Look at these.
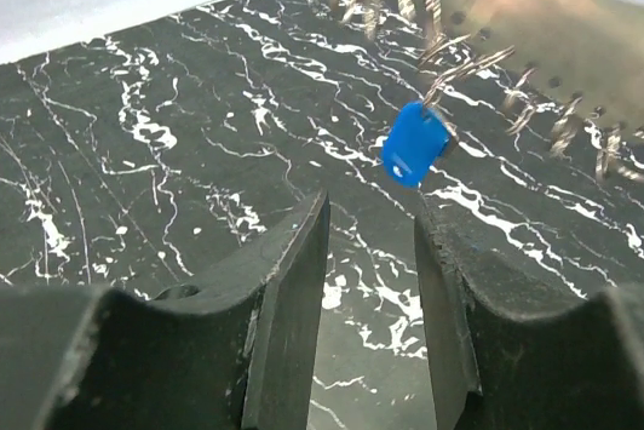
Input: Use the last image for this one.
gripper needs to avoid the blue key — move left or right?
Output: Left
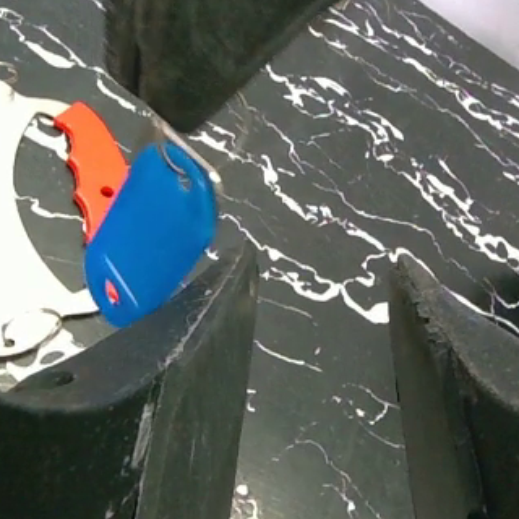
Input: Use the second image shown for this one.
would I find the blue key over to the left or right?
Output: Left
